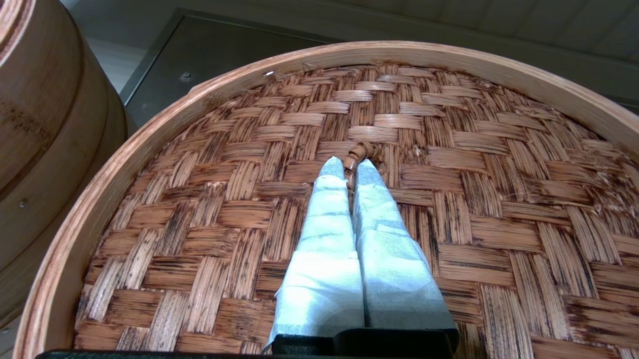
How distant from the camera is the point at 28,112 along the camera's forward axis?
0.14 metres

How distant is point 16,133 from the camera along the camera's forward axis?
5.38 inches

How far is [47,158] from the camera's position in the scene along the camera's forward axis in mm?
155

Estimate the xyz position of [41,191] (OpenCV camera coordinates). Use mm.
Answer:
(-135, 3, 156)

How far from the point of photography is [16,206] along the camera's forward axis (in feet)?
0.48

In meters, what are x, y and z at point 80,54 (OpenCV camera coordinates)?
(-0.133, -0.072, 0.178)

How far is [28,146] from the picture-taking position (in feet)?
0.47

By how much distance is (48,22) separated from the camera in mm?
149

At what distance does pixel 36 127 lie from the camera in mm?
146

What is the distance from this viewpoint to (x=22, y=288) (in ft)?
0.56

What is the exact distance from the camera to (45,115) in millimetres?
149

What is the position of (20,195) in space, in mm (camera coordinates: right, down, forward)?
(-136, 5, 147)
